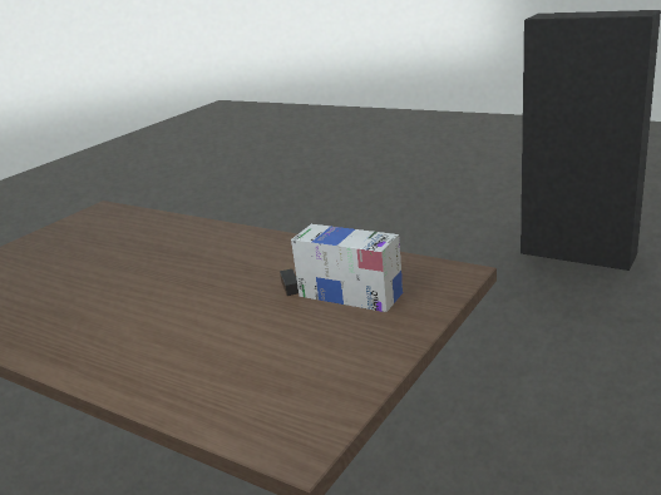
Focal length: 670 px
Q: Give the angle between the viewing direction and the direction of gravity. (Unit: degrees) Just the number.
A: 65
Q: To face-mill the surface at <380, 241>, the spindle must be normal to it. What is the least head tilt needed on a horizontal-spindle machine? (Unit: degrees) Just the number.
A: 89
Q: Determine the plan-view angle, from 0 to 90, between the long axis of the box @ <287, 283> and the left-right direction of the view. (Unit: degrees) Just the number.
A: 76
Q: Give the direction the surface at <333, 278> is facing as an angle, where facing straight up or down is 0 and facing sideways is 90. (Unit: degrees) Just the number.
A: 90
